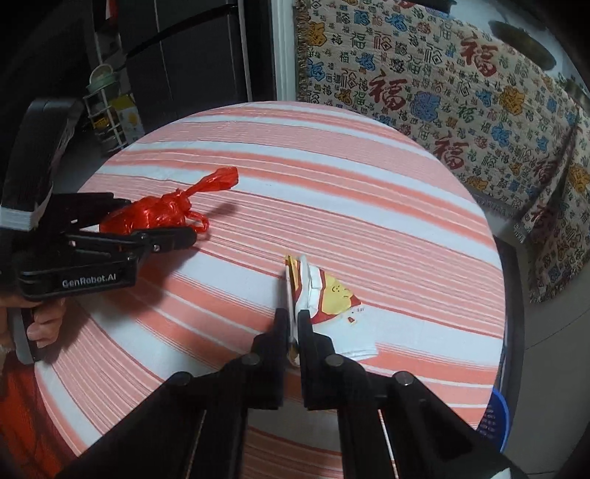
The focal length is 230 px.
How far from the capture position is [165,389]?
0.06 meters

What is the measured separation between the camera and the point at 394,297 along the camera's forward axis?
0.16 m

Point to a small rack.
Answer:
[106,107]

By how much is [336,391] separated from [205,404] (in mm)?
46

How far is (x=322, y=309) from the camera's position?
0.472 ft

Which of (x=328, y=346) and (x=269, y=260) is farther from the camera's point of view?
(x=269, y=260)

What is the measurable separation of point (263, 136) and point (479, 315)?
35.6 centimetres

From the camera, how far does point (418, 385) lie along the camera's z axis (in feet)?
0.20

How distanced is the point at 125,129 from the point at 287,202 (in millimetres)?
1788

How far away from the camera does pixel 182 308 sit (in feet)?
0.51

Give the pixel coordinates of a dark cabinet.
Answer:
(184, 55)

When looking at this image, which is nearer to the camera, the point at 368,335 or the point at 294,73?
the point at 368,335

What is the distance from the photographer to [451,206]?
0.23 meters

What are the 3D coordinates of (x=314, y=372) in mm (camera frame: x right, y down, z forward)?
(8, 44, 77)

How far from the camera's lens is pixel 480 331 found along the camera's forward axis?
0.14 metres

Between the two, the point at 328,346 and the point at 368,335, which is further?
the point at 368,335

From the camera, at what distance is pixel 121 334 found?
136mm

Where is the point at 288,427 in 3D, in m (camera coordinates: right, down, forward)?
(-0.003, 0.106, 0.111)

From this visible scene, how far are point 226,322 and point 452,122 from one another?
0.74 m
